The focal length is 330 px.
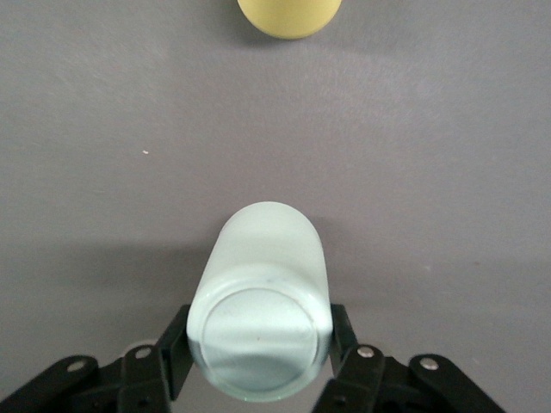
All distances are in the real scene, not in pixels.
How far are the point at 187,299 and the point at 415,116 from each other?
0.216 metres

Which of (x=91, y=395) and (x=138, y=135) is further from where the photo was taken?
(x=138, y=135)

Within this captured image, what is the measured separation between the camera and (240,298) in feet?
0.403

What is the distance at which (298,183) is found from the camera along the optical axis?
0.798 ft

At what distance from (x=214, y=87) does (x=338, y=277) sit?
0.166 m

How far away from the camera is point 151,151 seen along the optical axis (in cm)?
24.0

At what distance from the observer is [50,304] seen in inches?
9.96

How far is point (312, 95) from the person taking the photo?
0.774 ft

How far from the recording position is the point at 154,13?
0.229 meters

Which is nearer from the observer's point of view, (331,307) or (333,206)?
(331,307)

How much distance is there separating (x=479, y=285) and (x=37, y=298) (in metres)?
0.339

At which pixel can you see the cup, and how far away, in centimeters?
(263, 292), 12.2 centimeters

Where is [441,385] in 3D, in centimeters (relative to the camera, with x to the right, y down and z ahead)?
(4.7, 5.1, 9.5)

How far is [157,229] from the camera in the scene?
24.7cm

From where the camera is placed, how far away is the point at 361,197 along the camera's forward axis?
24.4 centimetres

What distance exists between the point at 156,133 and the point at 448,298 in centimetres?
25.1

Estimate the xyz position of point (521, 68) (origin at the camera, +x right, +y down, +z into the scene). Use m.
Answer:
(0.173, -0.099, 0.234)
